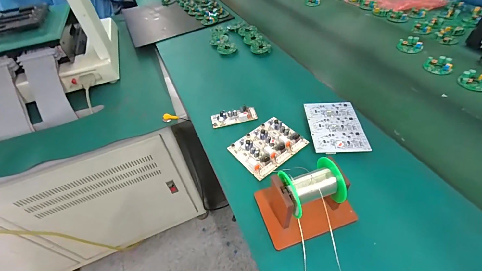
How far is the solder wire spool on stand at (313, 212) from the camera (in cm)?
35.1
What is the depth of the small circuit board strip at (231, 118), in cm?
54.1
